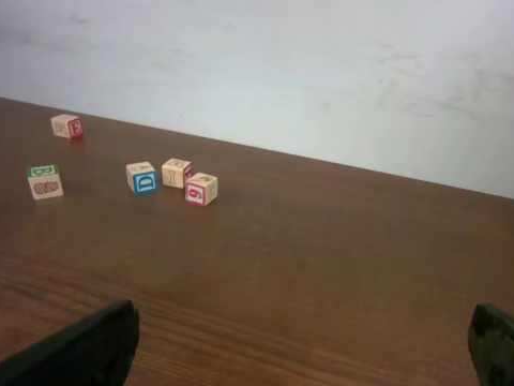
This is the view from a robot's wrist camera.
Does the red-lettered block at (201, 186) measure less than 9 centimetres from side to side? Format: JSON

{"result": true}

